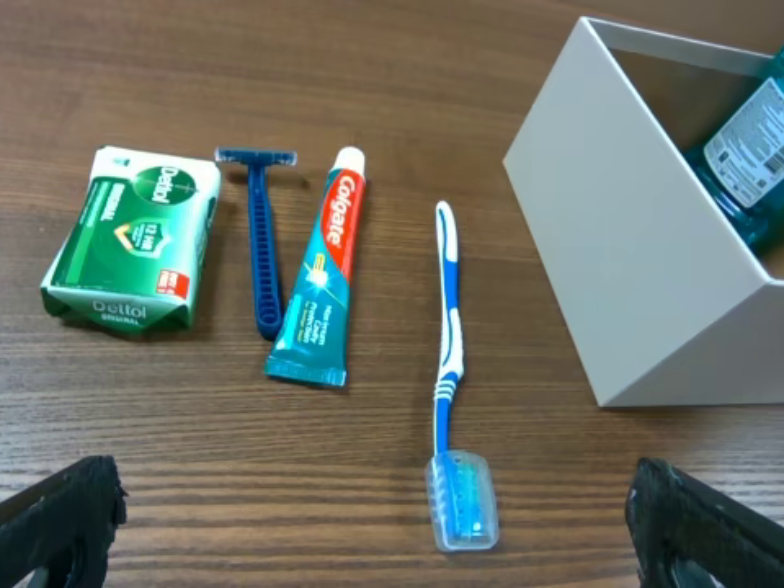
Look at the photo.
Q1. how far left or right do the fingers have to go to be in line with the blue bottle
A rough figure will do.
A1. Right by 23 centimeters.

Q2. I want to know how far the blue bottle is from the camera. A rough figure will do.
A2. 31 centimeters.

